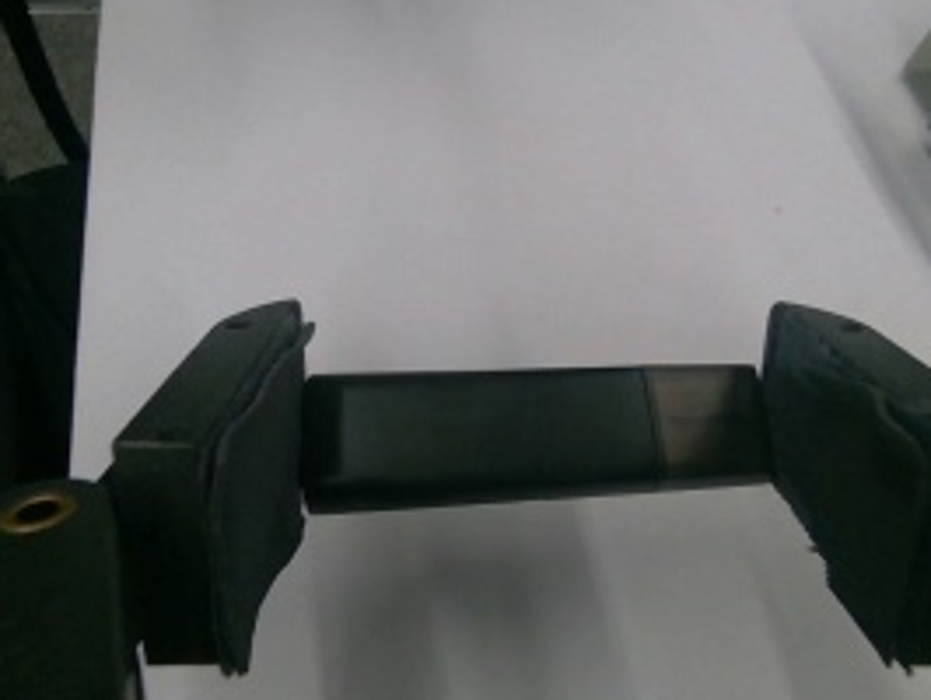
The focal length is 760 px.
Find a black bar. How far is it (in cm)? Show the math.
Pixel: (523, 439)
Edge pixels: (301, 445), (766, 428)
Apparent size = √((766 − 301)² + (445 − 428)²) = 465 px
Physical size ≈ 5.2 cm
Depth = focal length × physical size / apparent size = 760 × 5.2 / 465 = 8.5 cm
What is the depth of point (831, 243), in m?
0.172
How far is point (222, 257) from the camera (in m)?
0.152
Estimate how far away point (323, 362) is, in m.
0.144
